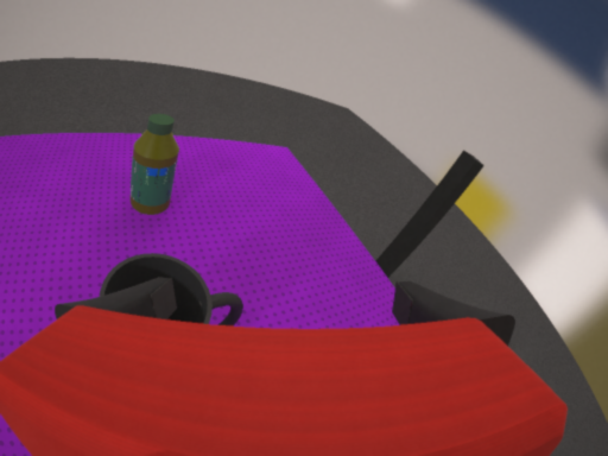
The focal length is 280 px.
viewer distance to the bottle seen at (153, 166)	272 millimetres
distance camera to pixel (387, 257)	1610 millimetres
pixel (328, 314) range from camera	328 millimetres
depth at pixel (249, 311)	284 millimetres
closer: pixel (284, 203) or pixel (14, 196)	Pixel (14, 196)
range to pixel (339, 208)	2245 millimetres
